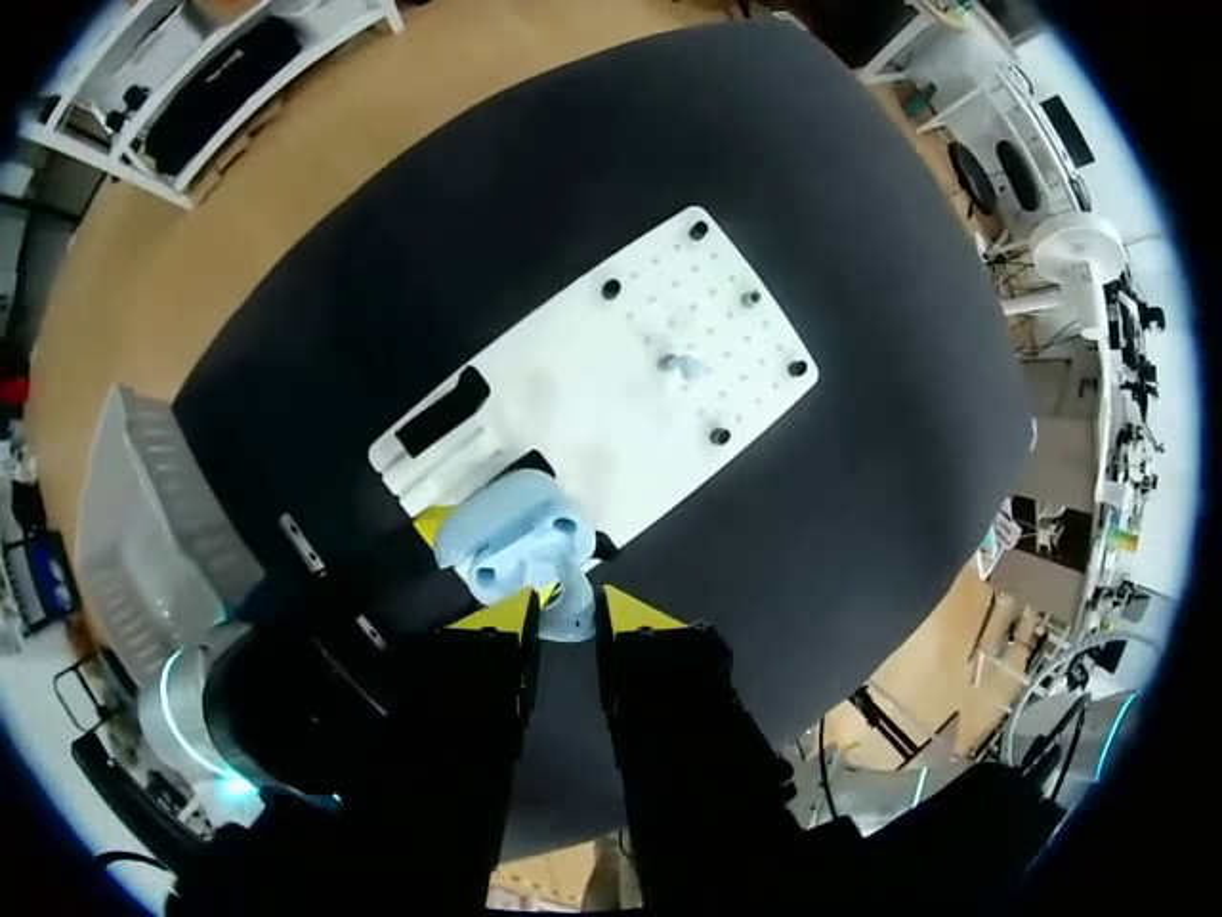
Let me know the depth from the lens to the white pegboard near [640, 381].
Looks like 26 cm.
